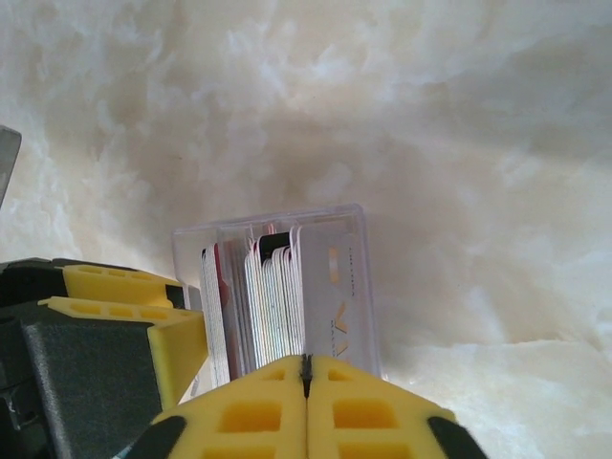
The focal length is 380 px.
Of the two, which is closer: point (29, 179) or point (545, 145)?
point (545, 145)

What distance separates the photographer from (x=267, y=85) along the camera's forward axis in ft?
0.650

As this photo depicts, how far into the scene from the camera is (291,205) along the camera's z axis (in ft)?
0.647

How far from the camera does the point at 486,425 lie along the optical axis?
0.163 metres

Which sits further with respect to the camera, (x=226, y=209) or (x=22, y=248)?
(x=22, y=248)

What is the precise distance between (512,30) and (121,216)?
244 mm

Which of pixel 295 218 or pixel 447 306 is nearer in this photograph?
pixel 447 306

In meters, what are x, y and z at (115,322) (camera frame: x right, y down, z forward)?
(-0.065, 0.030, 0.127)

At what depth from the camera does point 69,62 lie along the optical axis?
0.883 feet

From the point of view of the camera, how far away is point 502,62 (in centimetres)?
15.0

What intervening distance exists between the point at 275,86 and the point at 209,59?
0.048 m

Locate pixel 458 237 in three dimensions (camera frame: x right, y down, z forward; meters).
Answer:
(0.066, 0.002, 0.162)

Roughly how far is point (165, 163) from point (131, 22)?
0.310 feet

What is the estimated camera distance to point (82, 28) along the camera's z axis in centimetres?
26.0

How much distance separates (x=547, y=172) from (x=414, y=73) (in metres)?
0.069

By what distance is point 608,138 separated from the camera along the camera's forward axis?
0.137 m

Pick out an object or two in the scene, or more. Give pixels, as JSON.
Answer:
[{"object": "box", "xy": [359, 239]}]

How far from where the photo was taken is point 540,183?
0.147m
